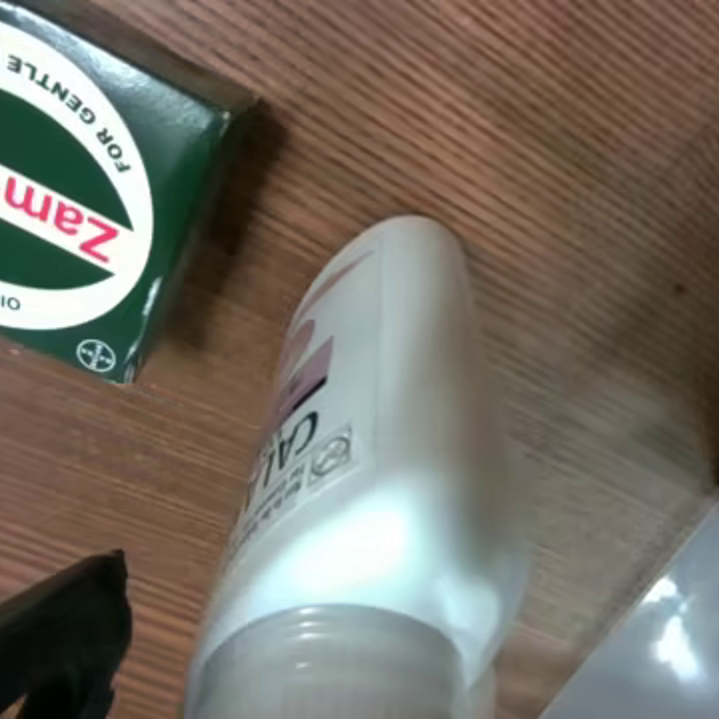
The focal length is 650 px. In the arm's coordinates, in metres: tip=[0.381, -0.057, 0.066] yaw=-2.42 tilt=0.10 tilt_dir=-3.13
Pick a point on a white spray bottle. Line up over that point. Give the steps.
White spray bottle: pixel (370, 592)
Going straight down, the gripper lands at: (414, 339)
Offset right in the picture ~ -0.008 m
Offset up in the picture ~ 0.022 m (as if seen from straight overhead; perspective puts the point's pixel below the landing spot)
Picture right, in the arm's axes = (cos(yaw), sin(yaw)) = (cos(-2.42), sin(-2.42)) = (-0.751, -0.661)
Picture up, in the arm's axes = (-sin(yaw), cos(yaw)) = (0.661, -0.751)
Move = offset right * picture right + offset up * picture up = -0.008 * (-0.751, -0.661) + 0.022 * (0.661, -0.751) = (0.021, -0.011) m
Target = tip + move = (0.381, -0.057) + (0.021, -0.011) = (0.402, -0.068) m
Distance to move = sqrt(0.021**2 + (-0.011)**2) = 0.024 m
Already lined up (within 0.02 m)? 0.024 >= 0.02, so no
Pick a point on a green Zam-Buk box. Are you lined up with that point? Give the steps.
Green Zam-Buk box: pixel (10, 160)
Going straight down, the gripper lands at: (414, 339)
Offset right in the picture ~ -0.071 m
Offset up in the picture ~ 0.051 m
Picture right, in the arm's axes = (cos(yaw), sin(yaw)) = (cos(-2.42), sin(-2.42)) = (-0.751, -0.661)
Picture up, in the arm's axes = (-sin(yaw), cos(yaw)) = (0.661, -0.751)
Move = offset right * picture right + offset up * picture up = -0.071 * (-0.751, -0.661) + 0.051 * (0.661, -0.751) = (0.087, 0.009) m
Target = tip + move = (0.381, -0.057) + (0.087, 0.009) = (0.468, -0.048) m
Distance to move = sqrt(0.087**2 + 0.009**2) = 0.087 m
Lined up (within 0.02 m)? 0.087 >= 0.02, so no
